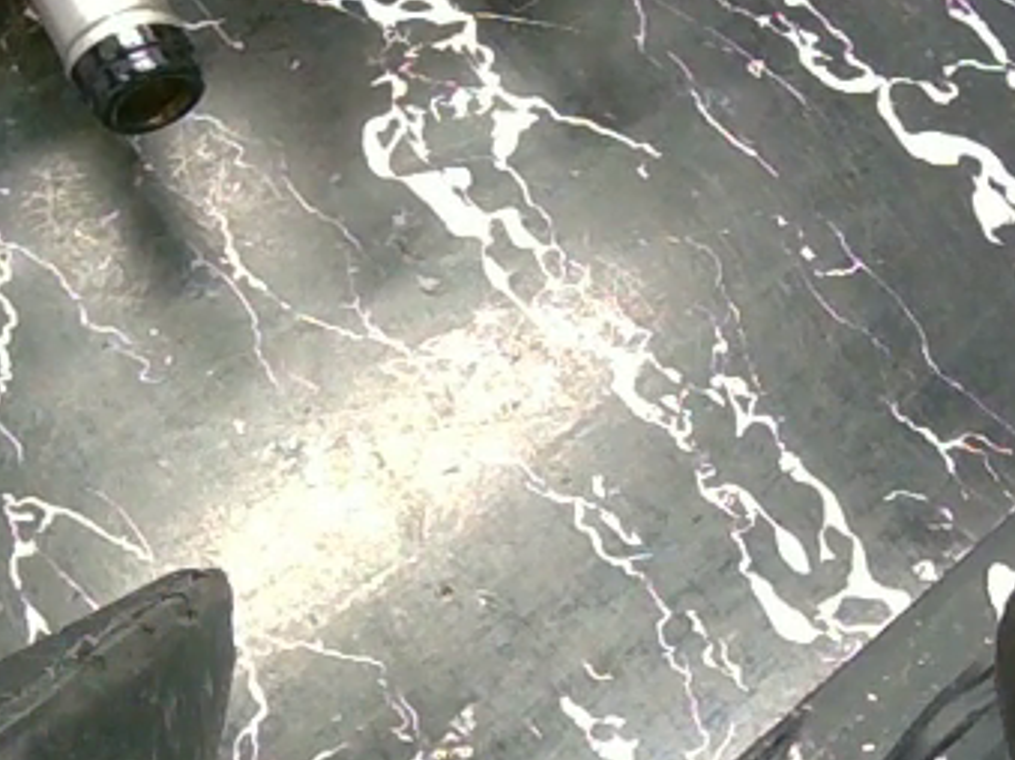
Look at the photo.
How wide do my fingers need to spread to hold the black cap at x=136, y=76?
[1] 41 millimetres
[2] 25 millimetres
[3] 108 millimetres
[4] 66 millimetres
2

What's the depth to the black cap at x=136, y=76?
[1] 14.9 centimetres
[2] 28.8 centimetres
2

